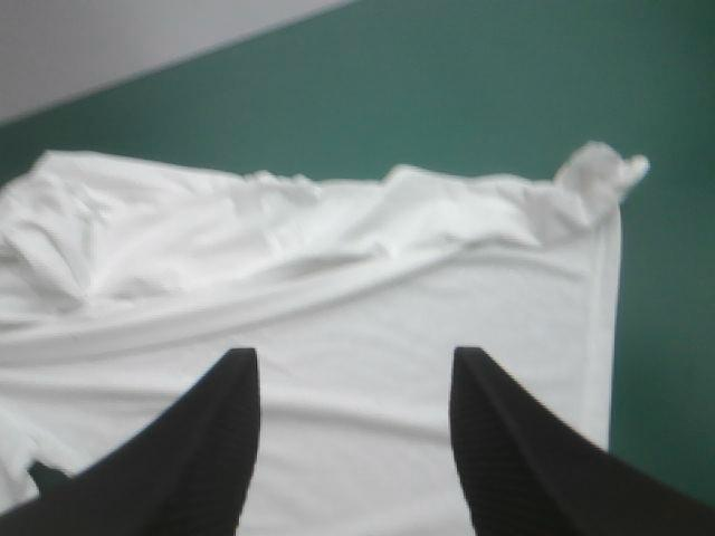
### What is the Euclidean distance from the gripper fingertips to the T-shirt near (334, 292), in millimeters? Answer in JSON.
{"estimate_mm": 344}

